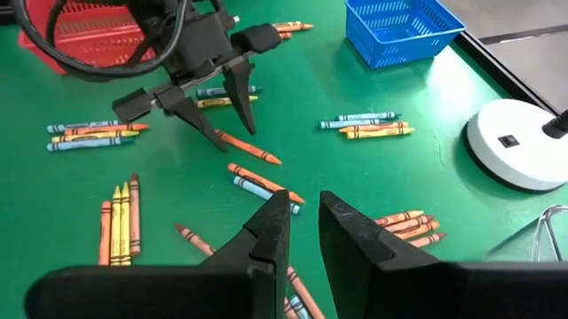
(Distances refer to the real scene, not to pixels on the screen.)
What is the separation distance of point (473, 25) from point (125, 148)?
257.0 centimetres

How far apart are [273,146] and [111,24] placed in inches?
13.15

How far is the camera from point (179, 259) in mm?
273

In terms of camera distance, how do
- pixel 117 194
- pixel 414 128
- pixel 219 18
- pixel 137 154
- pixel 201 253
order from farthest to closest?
1. pixel 414 128
2. pixel 137 154
3. pixel 117 194
4. pixel 201 253
5. pixel 219 18

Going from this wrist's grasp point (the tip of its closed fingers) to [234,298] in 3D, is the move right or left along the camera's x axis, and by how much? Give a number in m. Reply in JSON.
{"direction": "left", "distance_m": 0.016}

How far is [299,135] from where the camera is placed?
0.363m

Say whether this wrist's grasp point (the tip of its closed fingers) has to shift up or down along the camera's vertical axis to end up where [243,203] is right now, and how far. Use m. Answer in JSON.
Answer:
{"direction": "down", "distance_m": 0.031}

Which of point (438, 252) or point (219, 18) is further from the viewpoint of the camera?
point (438, 252)

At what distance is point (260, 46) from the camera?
30.0 centimetres

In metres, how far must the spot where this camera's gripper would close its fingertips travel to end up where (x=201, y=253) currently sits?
0.204

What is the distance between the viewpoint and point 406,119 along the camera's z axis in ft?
1.275

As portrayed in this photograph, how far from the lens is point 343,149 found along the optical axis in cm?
35.5

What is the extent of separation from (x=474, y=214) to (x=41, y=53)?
1.792 ft

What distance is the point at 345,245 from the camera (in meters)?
0.078

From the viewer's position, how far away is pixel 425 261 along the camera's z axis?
0.059m

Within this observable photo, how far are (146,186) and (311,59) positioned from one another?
29.5cm

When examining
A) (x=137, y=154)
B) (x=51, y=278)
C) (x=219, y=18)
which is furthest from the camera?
(x=137, y=154)

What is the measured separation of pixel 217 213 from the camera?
0.986 ft

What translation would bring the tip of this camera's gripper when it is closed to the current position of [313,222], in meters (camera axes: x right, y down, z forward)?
(0.023, 0.050, 0.192)

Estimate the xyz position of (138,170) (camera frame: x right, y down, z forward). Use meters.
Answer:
(-0.160, 0.015, 0.321)

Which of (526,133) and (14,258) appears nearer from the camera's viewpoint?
(14,258)

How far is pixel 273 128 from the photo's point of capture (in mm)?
366

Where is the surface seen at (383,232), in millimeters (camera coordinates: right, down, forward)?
(26, 19, 73)

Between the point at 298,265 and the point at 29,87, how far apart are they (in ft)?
1.355

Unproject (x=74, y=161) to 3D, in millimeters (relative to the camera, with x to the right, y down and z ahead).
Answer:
(-233, 6, 322)

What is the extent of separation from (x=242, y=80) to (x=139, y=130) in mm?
146

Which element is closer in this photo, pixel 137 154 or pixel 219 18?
pixel 219 18
